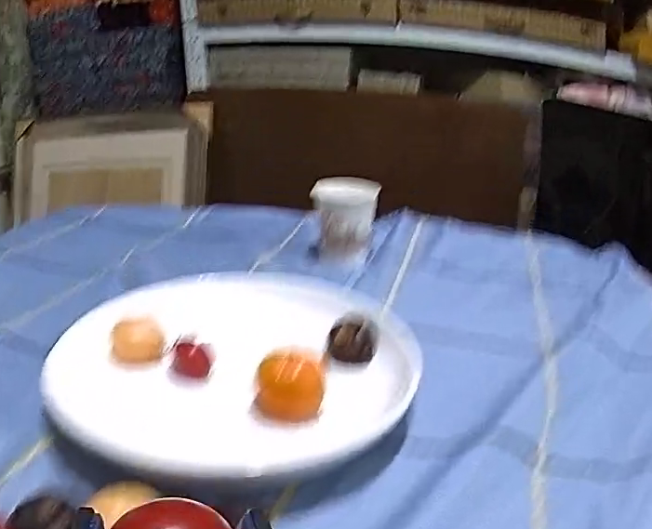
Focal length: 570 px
> Camera-to-paper cup at 345,217 range? Answer in a sentence.
Relative to the camera, the paper cup at 345,217 sits at a depth of 63.2 centimetres.
> Camera-to-spot at pixel 543,134 range? Answer in a sentence.
Relative to the camera, the spot at pixel 543,134 sits at a depth of 129.1 centimetres.
> Camera-to-white plate at 384,417 range? Answer in a sentence.
Relative to the camera, the white plate at 384,417 sits at a depth of 32.7 centimetres.
